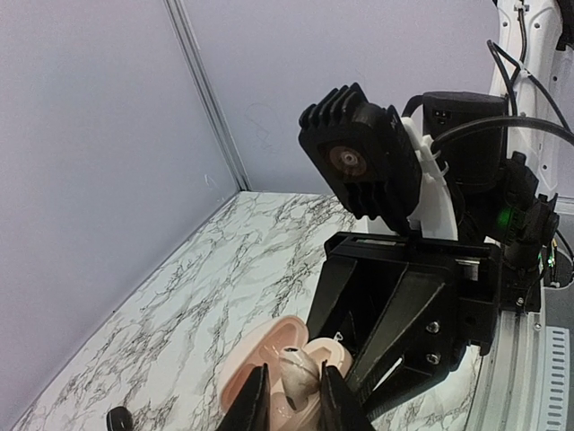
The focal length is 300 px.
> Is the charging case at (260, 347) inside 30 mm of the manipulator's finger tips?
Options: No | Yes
Yes
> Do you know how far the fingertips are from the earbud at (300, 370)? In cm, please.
0.5 cm
